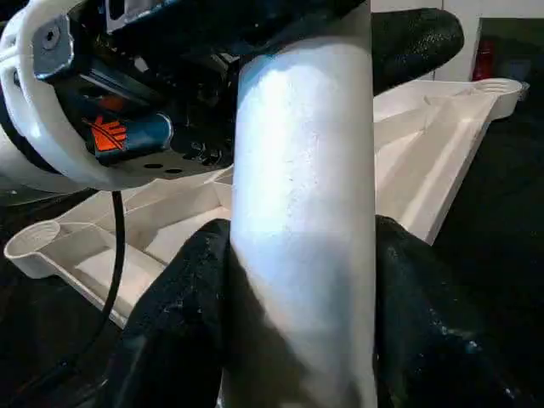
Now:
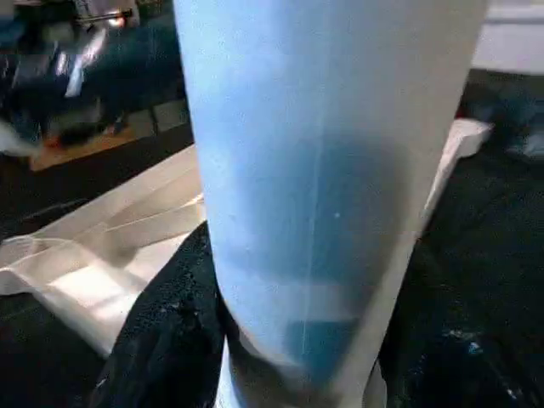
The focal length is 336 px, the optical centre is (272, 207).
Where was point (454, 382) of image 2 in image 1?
on the gripper
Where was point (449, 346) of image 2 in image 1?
on the gripper
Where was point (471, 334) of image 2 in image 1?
on the gripper
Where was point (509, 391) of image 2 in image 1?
on the gripper
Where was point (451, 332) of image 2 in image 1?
on the gripper
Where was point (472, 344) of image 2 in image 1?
on the gripper
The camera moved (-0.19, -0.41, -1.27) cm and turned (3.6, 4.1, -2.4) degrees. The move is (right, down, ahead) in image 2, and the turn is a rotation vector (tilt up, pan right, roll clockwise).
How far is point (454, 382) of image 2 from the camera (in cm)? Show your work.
In image 1: it moves with the camera, so can't triangulate
Depth ~ 6.2 cm
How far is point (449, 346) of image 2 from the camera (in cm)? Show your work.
In image 1: it moves with the camera, so can't triangulate
Depth ~ 6.3 cm
